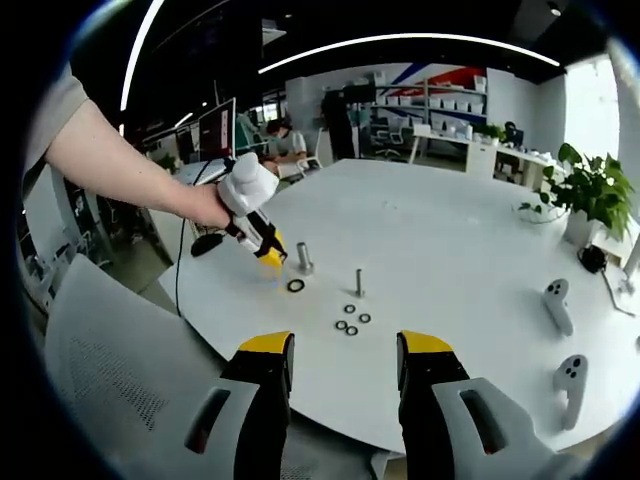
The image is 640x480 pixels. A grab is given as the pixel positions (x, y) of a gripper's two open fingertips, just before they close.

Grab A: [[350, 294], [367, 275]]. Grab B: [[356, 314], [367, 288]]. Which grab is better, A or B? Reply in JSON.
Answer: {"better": "A", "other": "finger_hits_object"}

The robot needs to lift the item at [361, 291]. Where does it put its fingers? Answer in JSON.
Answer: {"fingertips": [[343, 284], [375, 283]]}

